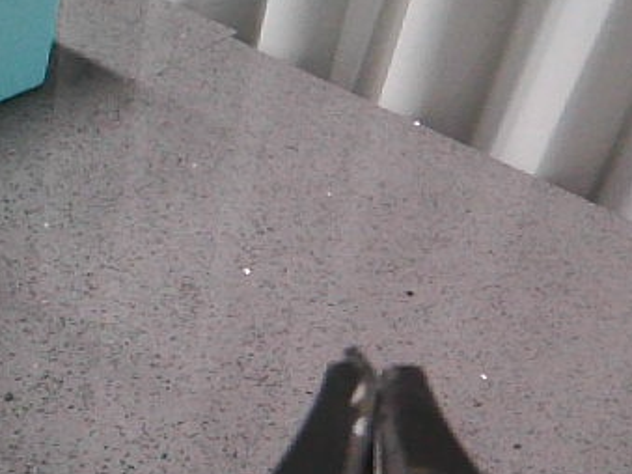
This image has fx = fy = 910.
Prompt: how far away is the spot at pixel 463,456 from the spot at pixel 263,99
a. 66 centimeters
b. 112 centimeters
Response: a.

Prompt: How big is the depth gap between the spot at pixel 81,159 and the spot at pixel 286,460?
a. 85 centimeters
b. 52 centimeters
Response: b.

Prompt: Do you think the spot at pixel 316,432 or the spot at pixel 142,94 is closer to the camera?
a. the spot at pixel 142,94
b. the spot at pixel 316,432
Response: b.

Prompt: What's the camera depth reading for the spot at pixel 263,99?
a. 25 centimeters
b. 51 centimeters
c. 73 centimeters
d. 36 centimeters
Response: c.

